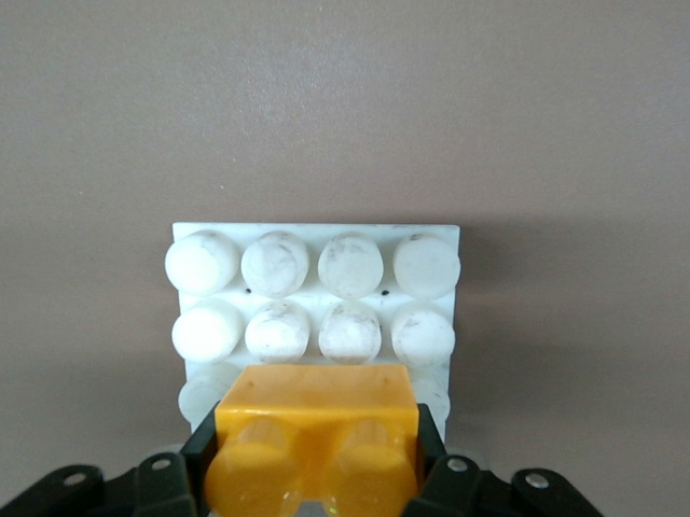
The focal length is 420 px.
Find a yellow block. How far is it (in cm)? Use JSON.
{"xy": [307, 433], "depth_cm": 12.5}
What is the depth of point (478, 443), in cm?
21.8
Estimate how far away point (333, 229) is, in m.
0.19
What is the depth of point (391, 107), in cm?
18.1
